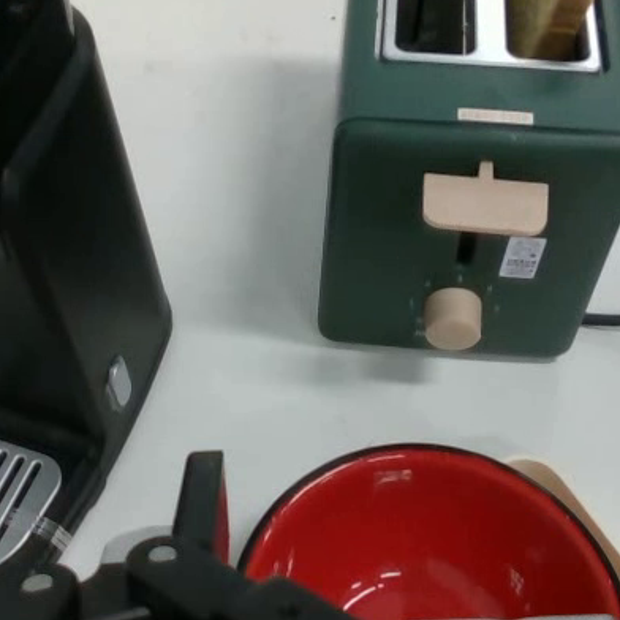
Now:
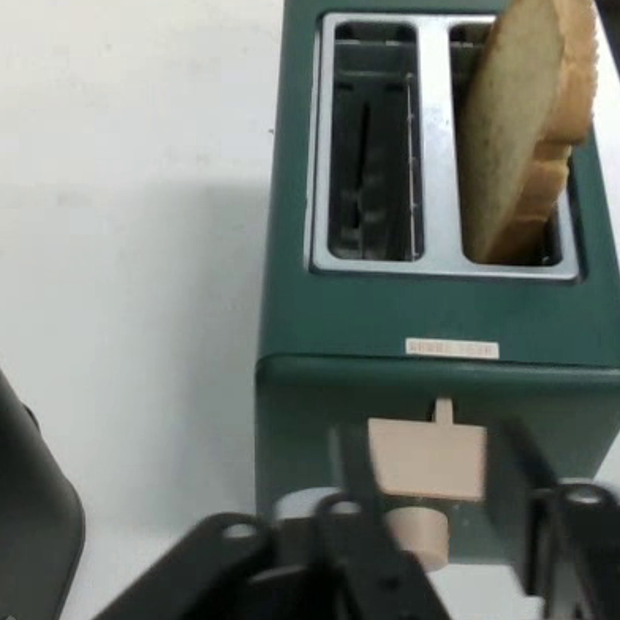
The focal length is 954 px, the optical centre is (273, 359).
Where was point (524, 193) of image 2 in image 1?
[559, 5]
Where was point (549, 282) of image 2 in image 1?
[577, 72]
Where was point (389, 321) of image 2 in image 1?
[445, 96]
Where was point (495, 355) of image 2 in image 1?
[531, 121]
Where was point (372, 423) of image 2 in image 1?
[427, 176]
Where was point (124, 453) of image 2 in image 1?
[203, 266]
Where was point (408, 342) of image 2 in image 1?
[460, 111]
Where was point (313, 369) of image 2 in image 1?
[382, 130]
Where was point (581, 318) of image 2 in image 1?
[601, 98]
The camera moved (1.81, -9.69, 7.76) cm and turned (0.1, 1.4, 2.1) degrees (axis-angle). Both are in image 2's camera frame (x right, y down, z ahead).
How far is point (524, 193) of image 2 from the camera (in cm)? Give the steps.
In image 1: (559, 5)
Lens distortion: small
Corrected for the turn = (559, 5) rotated by (-0.1, -1.4, -2.1) degrees = (521, 0)
Parallax in y = 0 - 193 = -193 px
Pixels from centre = 0 - 359 = -359 px
Depth = (focal length · move down - pixels from centre · move ahead) / parallax = (954 · (-9.69) - (-359) · 7.76) / (-193) = (-9244.26 - (-2785.84)) / (-193) = -6458.42 / (-193) = 33.5 cm
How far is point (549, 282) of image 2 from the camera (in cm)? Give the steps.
In image 1: (577, 72)
Lens distortion: small
Corrected for the turn = (577, 72) rotated by (-0.1, -1.4, -2.1) degrees = (541, 65)
Parallax in y = 65 - 282 = -217 px
Pixels from centre = 65 - 359 = -294 px
Depth = (focal length · move down - pixels from centre · move ahead) / parallax = (954 · (-9.69) - (-294) · 7.76) / (-217) = (-9244.26 - (-2281.44)) / (-217) = -6962.82 / (-217) = 32.1 cm
